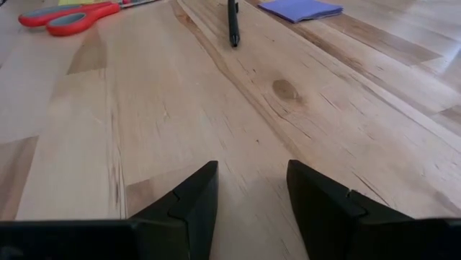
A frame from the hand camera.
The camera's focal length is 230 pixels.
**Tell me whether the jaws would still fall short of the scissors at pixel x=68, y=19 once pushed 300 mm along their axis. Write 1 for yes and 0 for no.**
0

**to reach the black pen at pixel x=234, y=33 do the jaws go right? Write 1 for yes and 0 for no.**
0

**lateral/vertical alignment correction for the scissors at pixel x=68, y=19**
194 mm to the left and 81 mm up, roughly.

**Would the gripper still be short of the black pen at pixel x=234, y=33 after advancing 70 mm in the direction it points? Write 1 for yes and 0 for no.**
1

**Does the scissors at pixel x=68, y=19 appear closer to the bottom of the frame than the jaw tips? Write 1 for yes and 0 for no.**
0.

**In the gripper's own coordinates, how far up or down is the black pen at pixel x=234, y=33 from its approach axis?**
Roughly 64 mm up.

